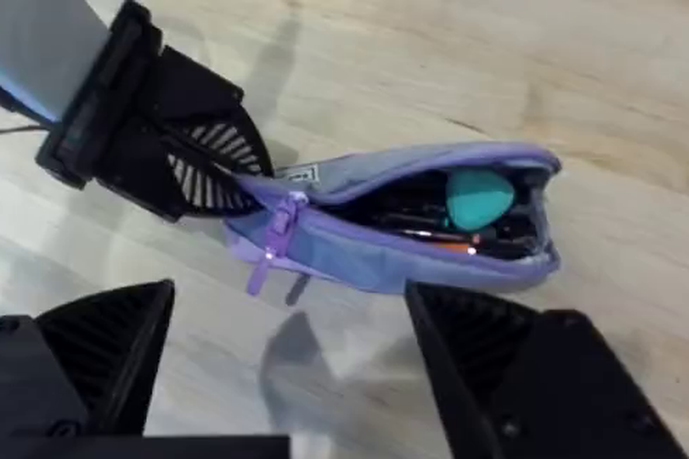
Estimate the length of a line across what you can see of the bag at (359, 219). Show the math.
True size: about 20.5 cm
Opposite edges: (226, 223), (544, 215)
Size in pixels = sqrt((544 - 226)^2 + (223 - 215)^2) = 318 px
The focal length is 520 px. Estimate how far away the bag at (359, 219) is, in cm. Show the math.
Depth = focal length * true size / size in pixels = 520 * 20.5 / 318 = 33.5 cm
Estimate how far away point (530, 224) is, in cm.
32.7
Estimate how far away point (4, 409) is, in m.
0.114
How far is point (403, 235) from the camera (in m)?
0.344
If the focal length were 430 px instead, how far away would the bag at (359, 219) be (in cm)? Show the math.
Depth = focal length * true size / size in pixels = 430 * 20.5 / 318 = 27.7 cm
